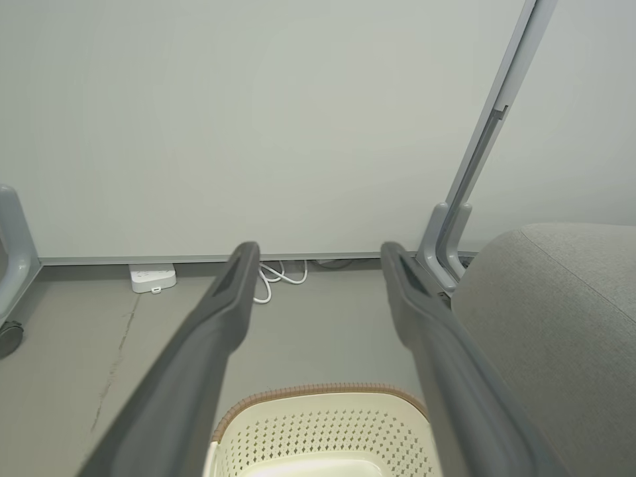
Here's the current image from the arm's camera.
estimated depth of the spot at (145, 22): 50.1 cm
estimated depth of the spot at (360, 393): 46.5 cm
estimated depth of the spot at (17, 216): 62.1 cm
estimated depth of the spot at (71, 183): 61.5 cm
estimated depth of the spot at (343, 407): 47.2 cm
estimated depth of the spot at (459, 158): 78.7 cm
